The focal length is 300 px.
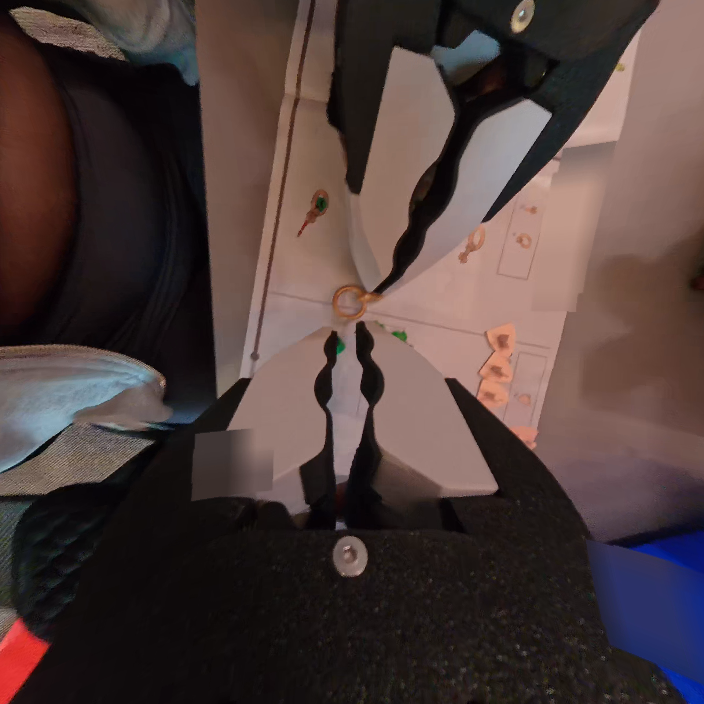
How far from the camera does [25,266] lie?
6.69 inches

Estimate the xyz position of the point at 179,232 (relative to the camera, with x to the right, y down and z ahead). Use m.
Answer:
(-0.156, -0.108, 0.266)

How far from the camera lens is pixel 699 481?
18.3 centimetres

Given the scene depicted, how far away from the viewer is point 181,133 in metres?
0.27

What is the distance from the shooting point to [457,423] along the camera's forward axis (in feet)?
0.26

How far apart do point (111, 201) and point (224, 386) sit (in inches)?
6.60

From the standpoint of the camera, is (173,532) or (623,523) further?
(623,523)

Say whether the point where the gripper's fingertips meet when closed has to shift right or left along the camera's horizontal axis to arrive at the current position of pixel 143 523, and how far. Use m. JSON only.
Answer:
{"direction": "left", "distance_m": 0.039}

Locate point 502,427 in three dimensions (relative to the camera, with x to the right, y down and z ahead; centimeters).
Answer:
(4.0, 2.0, 7.8)

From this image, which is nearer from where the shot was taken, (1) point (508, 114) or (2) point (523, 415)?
(1) point (508, 114)

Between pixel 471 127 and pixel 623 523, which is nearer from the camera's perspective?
pixel 471 127

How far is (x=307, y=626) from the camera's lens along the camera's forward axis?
42mm

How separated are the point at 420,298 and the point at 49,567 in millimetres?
319

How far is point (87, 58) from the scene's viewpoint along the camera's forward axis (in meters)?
0.25

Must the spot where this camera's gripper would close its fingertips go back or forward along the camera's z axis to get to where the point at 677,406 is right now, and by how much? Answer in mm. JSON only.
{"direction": "forward", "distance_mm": 35}

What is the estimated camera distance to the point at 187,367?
0.29 m

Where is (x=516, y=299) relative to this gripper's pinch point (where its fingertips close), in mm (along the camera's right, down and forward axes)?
(95, -20, 25)

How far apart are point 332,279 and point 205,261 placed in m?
0.19

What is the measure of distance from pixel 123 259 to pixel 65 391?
10.4 centimetres

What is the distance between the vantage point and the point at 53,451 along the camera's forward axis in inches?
33.78

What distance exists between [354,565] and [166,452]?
0.05 metres

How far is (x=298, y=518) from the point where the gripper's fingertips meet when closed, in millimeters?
112

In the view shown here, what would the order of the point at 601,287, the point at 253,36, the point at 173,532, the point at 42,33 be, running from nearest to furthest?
the point at 173,532
the point at 253,36
the point at 601,287
the point at 42,33

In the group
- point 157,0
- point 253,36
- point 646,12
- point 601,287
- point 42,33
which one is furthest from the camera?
point 42,33

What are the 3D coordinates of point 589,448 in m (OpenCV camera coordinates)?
(0.143, 0.058, 0.179)

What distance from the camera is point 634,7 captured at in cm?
8.3

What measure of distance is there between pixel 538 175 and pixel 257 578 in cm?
21.0
